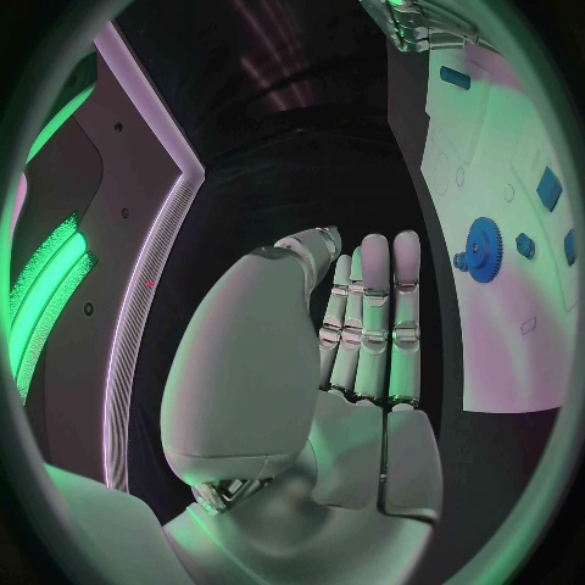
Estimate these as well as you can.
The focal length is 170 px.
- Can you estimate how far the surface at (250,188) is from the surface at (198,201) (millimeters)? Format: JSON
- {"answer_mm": 643}
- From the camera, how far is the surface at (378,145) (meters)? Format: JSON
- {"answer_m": 0.779}
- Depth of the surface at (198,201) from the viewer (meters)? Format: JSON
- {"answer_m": 1.290}
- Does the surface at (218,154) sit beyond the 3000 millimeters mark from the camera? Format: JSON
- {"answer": false}
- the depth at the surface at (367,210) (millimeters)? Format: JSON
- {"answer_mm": 674}
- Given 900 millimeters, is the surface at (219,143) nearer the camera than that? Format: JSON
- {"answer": false}
